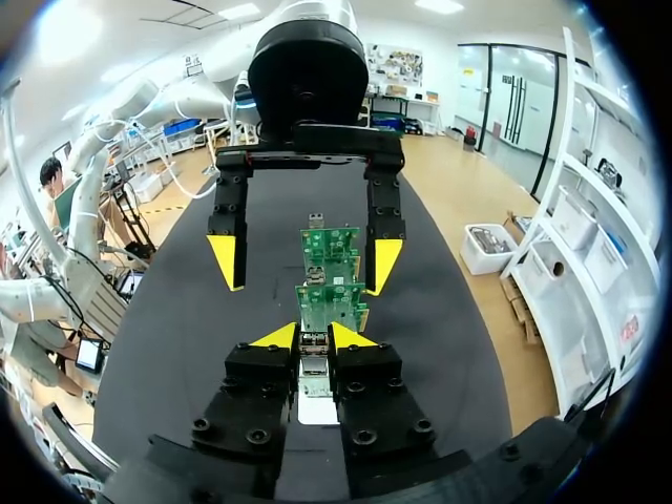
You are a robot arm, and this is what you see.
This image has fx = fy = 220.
[request] How much farther than the optical module at x=313, y=354 is point x=210, y=197 from the camera? (Unit: centimetres) A rough figure will do.
[reply] 52 cm
[request] Can you measure the optical module at x=313, y=354 to point x=421, y=385? (Unit: centimetres) A rough figure will do.
[reply] 22 cm
[request] i need the depth for point x=285, y=242
(Unit: centimetres) A rough figure will do.
[reply] 45 cm
[request] 80 cm: is point x=206, y=314 farther than that from the camera?
[reply] no
[request] Estimate the distance that separates point x=369, y=298 and point x=210, y=197. (Unit: centimetres) A rough figure will do.
[reply] 56 cm
[request] 10 cm: is point x=421, y=385 farther than that from the camera?
[reply] yes
